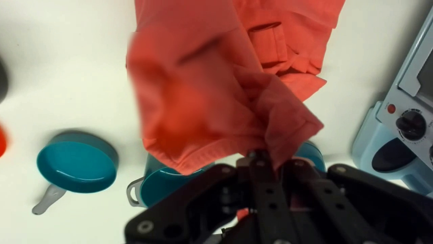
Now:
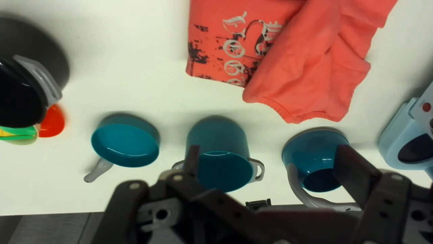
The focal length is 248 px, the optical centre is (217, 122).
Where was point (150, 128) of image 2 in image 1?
[106, 146]
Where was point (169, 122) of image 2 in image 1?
[127, 139]
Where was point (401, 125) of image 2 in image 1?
[370, 131]
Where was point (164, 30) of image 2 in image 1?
[112, 35]
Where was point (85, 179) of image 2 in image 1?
[33, 211]
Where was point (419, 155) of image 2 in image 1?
[393, 162]
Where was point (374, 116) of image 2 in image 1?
[343, 124]
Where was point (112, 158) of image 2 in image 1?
[64, 184]
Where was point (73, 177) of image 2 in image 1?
[20, 209]
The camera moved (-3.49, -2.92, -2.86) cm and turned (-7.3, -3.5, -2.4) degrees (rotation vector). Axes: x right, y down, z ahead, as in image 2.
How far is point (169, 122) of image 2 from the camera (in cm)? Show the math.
Match in image 1: (127, 139)
Lens distortion: small
Without the rotation = (127, 139) rotated by (7.3, 3.5, 2.4) degrees = (144, 104)
Shift in x = 144 - 169 = -25 px
Pixels from centre = 144 - 217 = -73 px
Depth = (focal length * move right - pixels from centre * move ahead) / shift = (248 * (-3.49) - (-73) * (-2.86)) / (-25) = (-865.52 - 208.78) / (-25) = -1074.3 / (-25) = 43.0 cm
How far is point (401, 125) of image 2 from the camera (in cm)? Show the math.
Match in image 1: (370, 131)
Lens distortion: small
Without the rotation = (370, 131) rotated by (7.3, 3.5, 2.4) degrees = (392, 106)
Shift in y = 106 - 125 = -19 px
Pixels from centre = 106 - 122 = -16 px
Depth = (focal length * move down - pixels from centre * move ahead) / shift = (248 * (-2.92) - (-16) * (-2.86)) / (-19) = (-724.16 - 45.76) / (-19) = -769.92 / (-19) = 40.5 cm
